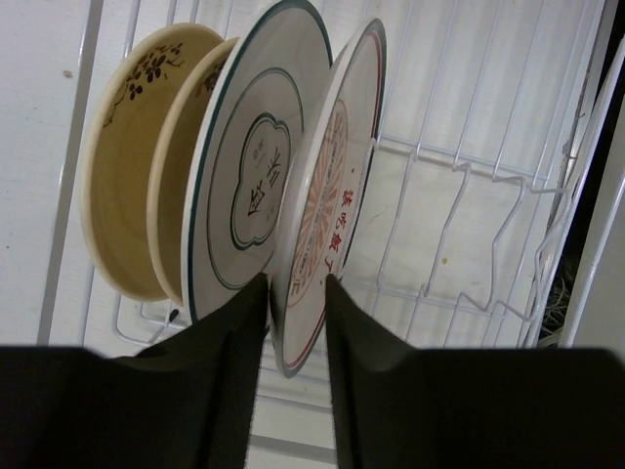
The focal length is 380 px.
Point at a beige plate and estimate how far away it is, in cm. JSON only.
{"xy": [142, 90], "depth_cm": 17.2}
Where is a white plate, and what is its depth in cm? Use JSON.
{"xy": [274, 75], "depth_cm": 17.5}
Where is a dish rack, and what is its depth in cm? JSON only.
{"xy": [489, 97], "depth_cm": 29.7}
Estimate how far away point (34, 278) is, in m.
0.298
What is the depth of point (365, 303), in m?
0.314
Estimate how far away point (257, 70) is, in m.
0.155
